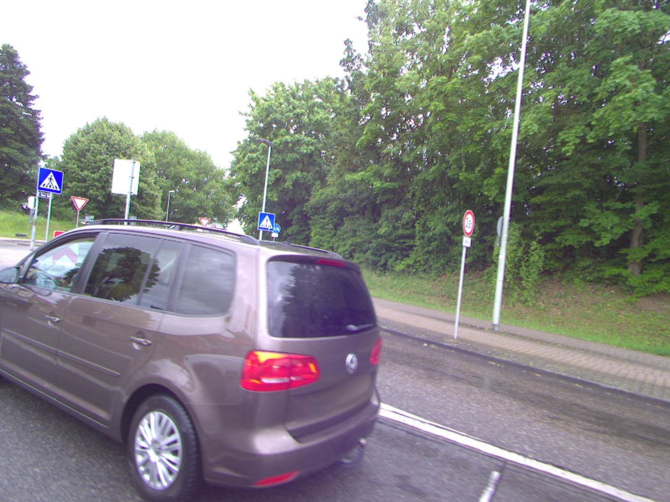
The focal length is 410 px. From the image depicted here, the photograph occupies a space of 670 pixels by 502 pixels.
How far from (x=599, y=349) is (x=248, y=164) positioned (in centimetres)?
2235

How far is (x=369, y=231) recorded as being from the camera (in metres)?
23.1

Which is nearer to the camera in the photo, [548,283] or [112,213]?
[548,283]

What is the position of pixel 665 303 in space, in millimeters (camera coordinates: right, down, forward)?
(10945, 1676, 13784)

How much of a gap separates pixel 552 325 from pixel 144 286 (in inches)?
562

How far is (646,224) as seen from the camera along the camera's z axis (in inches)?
540

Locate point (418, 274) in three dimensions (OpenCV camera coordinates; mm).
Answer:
(4027, 1077, 20002)

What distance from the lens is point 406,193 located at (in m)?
20.5

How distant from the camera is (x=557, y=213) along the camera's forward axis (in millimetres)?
16717

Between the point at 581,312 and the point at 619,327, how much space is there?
4.13 ft

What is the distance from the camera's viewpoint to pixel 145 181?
53.2 metres

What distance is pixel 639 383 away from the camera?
24.7 ft

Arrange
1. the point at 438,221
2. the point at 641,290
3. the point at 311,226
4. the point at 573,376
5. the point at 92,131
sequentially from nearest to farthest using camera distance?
the point at 573,376 → the point at 641,290 → the point at 438,221 → the point at 311,226 → the point at 92,131

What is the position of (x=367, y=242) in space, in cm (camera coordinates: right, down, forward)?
(178, -45, 2268)

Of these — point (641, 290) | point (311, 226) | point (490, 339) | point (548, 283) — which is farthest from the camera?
point (311, 226)

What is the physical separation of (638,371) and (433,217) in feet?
38.2

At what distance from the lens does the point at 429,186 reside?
72.6ft

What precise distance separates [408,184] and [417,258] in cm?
367

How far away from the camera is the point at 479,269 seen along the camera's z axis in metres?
18.6

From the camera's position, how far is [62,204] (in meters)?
47.9

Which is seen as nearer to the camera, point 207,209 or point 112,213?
point 112,213

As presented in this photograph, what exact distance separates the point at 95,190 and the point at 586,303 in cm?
4993
